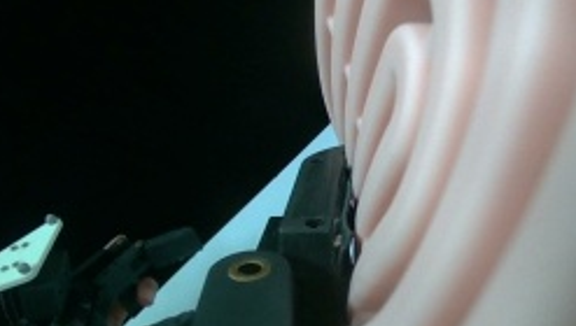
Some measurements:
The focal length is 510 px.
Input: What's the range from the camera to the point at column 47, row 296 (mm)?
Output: roughly 352 mm
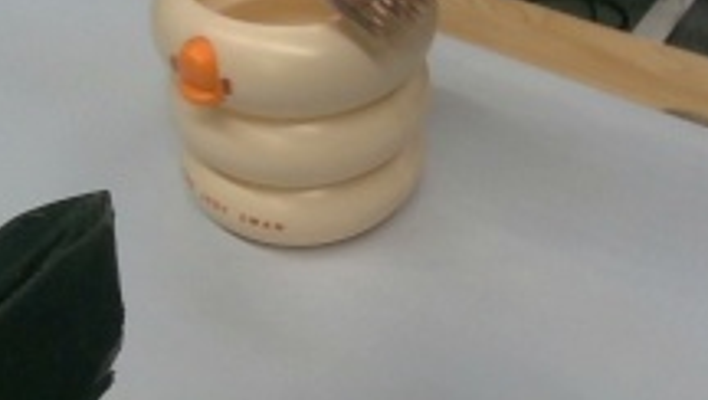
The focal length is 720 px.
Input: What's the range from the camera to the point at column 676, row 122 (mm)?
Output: roughly 347 mm
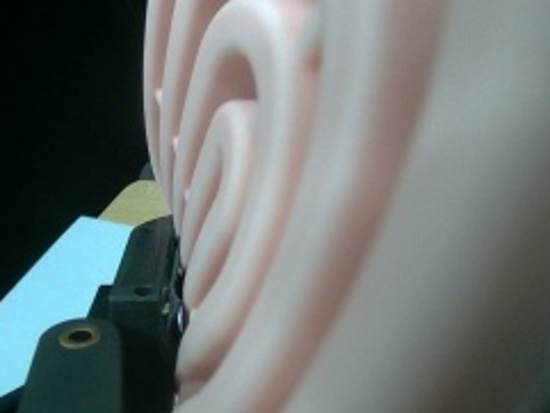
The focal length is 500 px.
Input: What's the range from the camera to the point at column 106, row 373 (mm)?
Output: roughly 71 mm
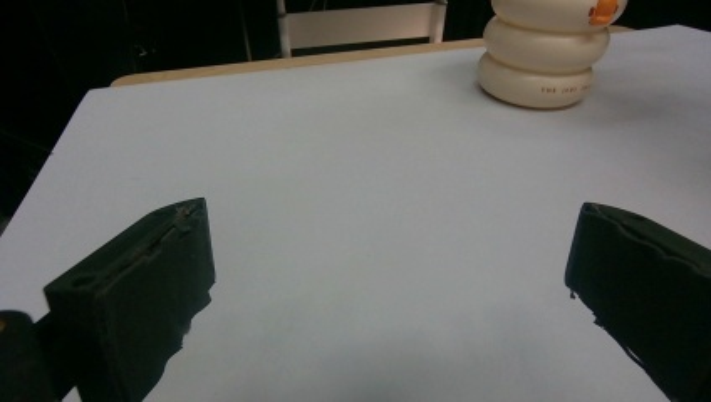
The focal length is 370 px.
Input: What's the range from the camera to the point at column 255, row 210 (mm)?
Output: roughly 221 mm
